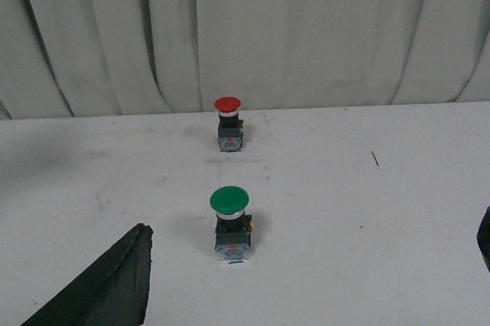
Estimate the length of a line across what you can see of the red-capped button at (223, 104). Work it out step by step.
Real size ≈ 3.6 cm
Endpoints: (214, 104), (239, 104)
Size in the image = 239 - 214 = 25 px
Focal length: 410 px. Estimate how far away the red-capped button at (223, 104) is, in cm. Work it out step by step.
Distance = focal length · real size / size in the image = 410 · 3.6 / 25 = 59.0 cm
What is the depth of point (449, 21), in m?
0.61
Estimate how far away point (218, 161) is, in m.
0.58
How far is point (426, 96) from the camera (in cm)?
70.5
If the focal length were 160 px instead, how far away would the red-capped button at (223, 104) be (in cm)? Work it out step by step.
Distance = focal length · real size / size in the image = 160 · 3.6 / 25 = 23.0 cm
